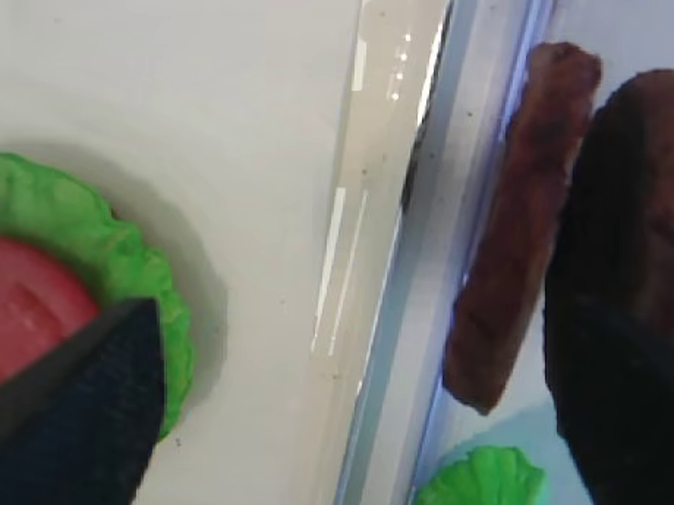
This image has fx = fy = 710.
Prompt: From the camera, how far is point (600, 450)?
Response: About 10.7 cm.

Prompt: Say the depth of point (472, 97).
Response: About 21.7 cm.

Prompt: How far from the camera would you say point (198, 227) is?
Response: About 23.9 cm.

